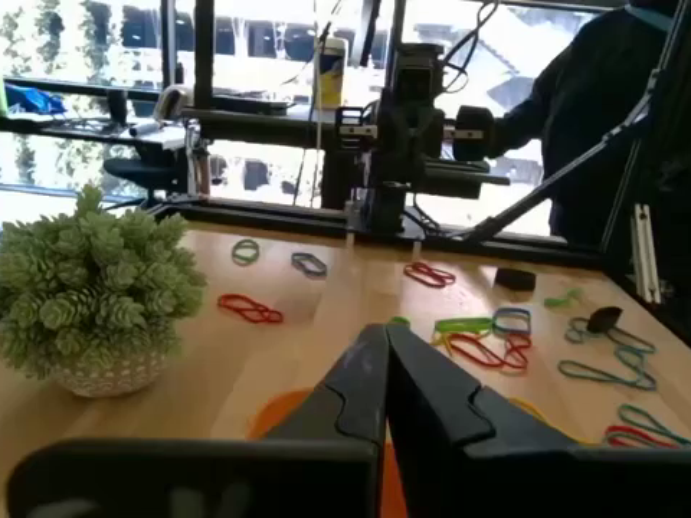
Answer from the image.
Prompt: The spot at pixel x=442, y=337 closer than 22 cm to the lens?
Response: Nope.

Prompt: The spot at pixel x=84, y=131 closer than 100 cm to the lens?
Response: Nope.

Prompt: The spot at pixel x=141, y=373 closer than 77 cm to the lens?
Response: Yep.

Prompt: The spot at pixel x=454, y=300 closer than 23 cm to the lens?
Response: Nope.

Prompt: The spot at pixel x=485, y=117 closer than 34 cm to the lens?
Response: Nope.

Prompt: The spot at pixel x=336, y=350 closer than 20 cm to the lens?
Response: Nope.

